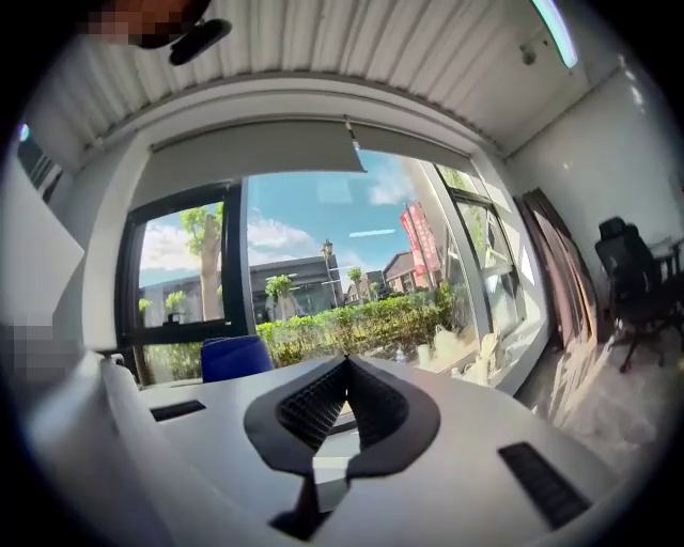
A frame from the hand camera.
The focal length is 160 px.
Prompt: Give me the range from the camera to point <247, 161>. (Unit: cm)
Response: 81.0 centimetres

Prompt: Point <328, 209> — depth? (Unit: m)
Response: 1.021 metres

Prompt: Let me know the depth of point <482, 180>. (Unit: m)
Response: 1.502 metres

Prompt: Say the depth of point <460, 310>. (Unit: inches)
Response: 47.7 inches

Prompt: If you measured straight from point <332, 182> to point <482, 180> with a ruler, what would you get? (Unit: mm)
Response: 1978 millimetres

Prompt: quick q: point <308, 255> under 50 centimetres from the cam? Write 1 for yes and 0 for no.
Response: 0

